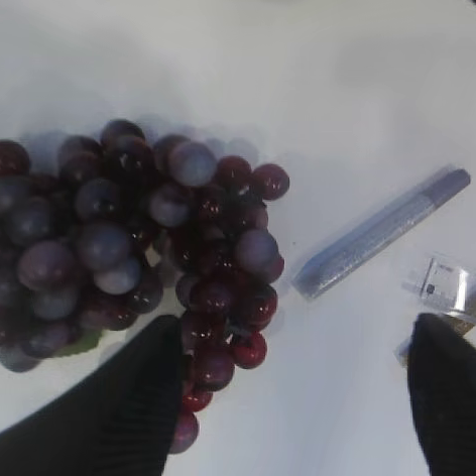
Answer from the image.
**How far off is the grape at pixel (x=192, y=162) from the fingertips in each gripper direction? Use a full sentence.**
Relative to the jaws and in their own frame, the grape at pixel (x=192, y=162) is 0.039 m left, 0.025 m up and 0.082 m forward.

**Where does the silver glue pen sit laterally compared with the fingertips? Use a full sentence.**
The horizontal offset in the image from the tool tip to the silver glue pen is 0.058 m right.

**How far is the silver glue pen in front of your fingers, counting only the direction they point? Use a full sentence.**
For the fingertips to be even with the silver glue pen, the arm must advance 0.169 m.

